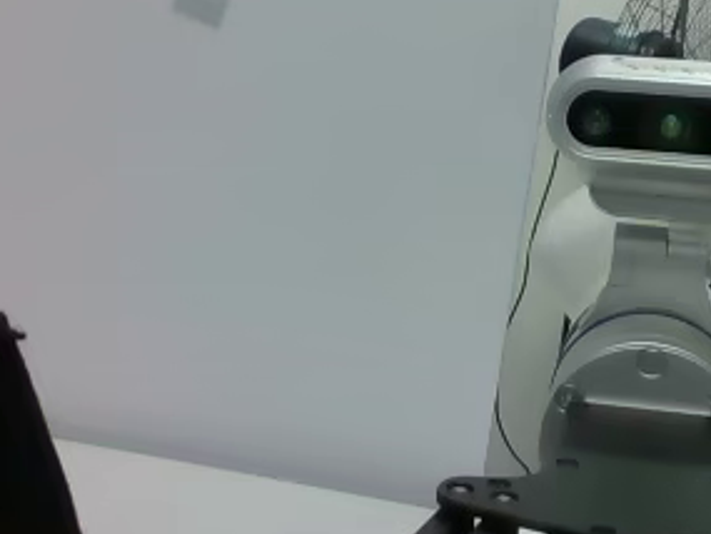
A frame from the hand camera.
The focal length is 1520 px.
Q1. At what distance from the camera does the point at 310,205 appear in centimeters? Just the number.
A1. 86.0

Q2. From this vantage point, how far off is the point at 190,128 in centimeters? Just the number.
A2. 86.5

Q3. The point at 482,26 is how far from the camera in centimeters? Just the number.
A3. 83.1

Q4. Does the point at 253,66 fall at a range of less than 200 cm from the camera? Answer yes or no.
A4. yes

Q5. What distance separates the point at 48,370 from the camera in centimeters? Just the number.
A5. 89.7

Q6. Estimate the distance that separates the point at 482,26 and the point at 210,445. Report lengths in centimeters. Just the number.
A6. 28.7

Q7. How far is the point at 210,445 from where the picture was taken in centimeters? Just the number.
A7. 88.8

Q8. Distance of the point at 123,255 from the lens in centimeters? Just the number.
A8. 88.2

